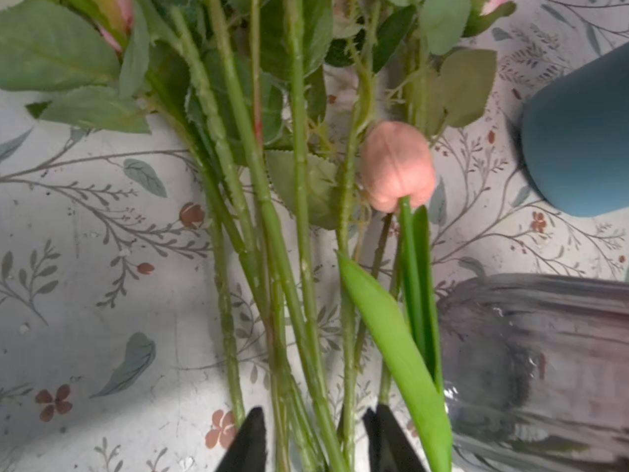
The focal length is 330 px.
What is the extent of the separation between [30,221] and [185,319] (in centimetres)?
7.4

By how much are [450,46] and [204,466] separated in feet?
0.769

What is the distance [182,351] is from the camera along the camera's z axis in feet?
0.499

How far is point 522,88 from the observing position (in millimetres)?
266

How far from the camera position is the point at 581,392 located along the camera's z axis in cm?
11.6

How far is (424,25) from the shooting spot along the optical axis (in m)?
0.172

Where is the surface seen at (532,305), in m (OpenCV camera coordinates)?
(0.094, 0.028, 0.143)

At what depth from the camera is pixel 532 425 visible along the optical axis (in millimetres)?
128

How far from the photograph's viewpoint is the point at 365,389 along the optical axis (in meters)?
0.179

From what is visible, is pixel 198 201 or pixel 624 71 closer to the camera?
pixel 198 201

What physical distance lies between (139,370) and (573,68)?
0.392 meters

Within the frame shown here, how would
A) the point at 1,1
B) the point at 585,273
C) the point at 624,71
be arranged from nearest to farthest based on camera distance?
1. the point at 1,1
2. the point at 624,71
3. the point at 585,273

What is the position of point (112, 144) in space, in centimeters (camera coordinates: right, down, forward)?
(-9.4, -4.0, 15.6)

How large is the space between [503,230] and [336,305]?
0.136 meters

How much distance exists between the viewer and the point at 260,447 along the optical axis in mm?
83

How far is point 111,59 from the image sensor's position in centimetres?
14.1

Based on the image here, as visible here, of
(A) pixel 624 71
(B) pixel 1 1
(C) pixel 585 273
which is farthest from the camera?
(C) pixel 585 273

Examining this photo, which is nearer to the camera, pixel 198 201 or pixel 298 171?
pixel 298 171

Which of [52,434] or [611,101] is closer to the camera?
[52,434]

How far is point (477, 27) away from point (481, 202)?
0.108 metres

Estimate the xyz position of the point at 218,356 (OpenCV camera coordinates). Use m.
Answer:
(-0.045, 0.053, 0.157)

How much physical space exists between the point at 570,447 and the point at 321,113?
0.163m

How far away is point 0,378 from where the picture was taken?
0.130 m
